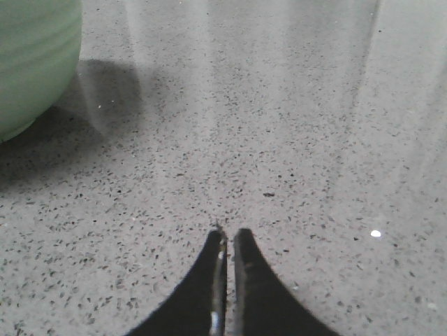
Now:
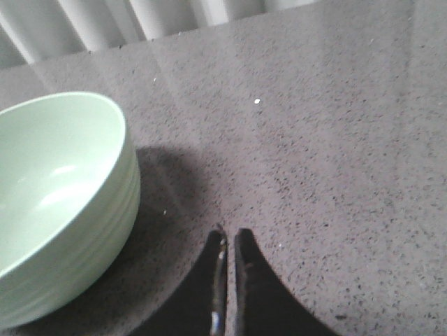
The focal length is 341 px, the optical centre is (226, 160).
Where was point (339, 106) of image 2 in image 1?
[297, 56]
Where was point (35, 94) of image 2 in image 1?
out of view
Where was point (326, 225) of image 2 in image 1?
[268, 131]
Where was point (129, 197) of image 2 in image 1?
[62, 41]
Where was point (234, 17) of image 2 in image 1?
out of view
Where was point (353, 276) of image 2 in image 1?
[286, 168]
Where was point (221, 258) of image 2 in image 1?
on the gripper
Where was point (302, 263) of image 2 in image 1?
[238, 155]
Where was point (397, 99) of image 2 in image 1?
[351, 59]
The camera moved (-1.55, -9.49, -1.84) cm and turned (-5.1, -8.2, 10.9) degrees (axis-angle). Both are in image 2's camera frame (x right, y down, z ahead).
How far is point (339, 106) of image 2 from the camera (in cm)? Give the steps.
Match in image 1: (297, 56)
Lens distortion: small
With the camera's turn undone = (297, 56) rotated by (5.1, 8.2, -10.9) degrees = (327, 0)
Disparity in y = 0 - 106 = -106 px
Pixels from centre = 0 - 160 = -160 px
Depth = (focal length * move down - pixels from centre * move ahead) / disparity = (341 * (-9.49) - (-160) * (-1.84)) / (-106) = (-3236.09 - 294.4) / (-106) = -3530.49 / (-106) = 33.3 cm
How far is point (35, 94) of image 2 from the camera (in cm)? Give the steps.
Match in image 1: out of view, so can't triangulate
Depth by eye: about 55.3 cm
